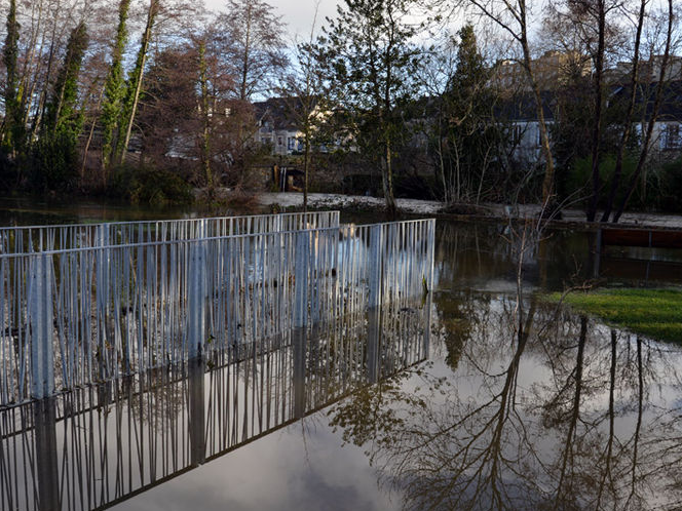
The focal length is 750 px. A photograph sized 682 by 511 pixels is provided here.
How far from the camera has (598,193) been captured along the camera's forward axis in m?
24.1

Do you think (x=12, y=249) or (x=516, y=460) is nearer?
(x=516, y=460)

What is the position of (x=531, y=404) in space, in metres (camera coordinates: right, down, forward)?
(1.60, 1.26, 6.39)

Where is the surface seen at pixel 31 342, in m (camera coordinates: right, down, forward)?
(-2.48, 0.69, 5.89)

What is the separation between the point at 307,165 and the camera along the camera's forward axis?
93.7 ft

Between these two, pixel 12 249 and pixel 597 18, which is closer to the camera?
pixel 12 249

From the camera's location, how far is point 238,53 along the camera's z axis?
1222 inches

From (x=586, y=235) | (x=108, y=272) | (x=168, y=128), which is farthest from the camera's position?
(x=168, y=128)

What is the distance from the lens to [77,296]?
6.38 m

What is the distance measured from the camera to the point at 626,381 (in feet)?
23.3

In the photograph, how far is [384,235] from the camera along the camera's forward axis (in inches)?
397

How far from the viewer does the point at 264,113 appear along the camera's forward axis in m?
32.5

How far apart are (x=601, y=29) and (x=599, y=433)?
19359 millimetres

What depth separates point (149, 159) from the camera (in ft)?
98.8

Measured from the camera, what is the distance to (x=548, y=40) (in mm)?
33331

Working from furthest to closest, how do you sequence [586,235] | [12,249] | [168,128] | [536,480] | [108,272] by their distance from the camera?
[168,128] → [586,235] → [12,249] → [108,272] → [536,480]

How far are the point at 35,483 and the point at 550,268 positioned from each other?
481 inches

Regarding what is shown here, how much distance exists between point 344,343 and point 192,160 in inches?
834

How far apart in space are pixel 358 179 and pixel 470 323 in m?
28.0

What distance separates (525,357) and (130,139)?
1342 inches

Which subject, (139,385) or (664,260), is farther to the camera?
(664,260)

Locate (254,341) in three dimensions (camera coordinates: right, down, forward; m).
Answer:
(-0.91, 0.90, 7.80)

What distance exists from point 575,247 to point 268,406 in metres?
14.3
